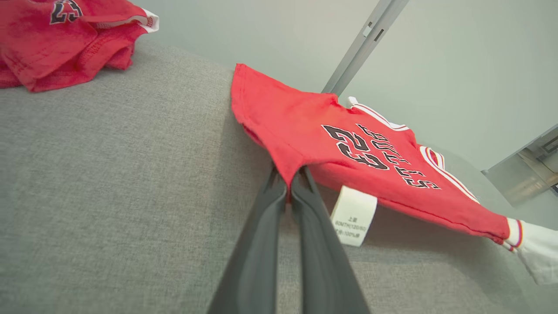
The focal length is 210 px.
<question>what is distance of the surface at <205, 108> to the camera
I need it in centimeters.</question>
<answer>roughly 24.5 centimeters</answer>
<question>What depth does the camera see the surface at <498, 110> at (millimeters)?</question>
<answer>roughly 812 millimeters</answer>
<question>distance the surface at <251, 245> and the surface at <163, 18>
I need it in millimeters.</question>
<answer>roughly 665 millimeters</answer>
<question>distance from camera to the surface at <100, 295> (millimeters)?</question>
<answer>roughly 112 millimeters</answer>
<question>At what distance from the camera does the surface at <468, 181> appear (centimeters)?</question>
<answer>roughly 46.2 centimeters</answer>
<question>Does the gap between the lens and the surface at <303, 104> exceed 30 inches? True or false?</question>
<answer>false</answer>
